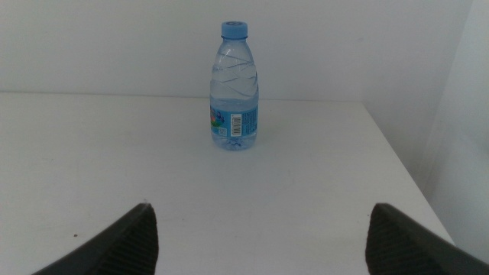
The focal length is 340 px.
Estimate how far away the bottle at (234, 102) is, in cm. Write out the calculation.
Actual span ≈ 16.6 cm
Endpoints: (234, 21), (234, 150)
Span in pixels = 150 - 21 = 129 px
Depth = focal length * actual span / span in pixels = 340 * 16.6 / 129 = 43.8 cm
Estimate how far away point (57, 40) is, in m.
0.59
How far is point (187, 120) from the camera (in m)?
0.56
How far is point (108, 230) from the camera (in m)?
0.10
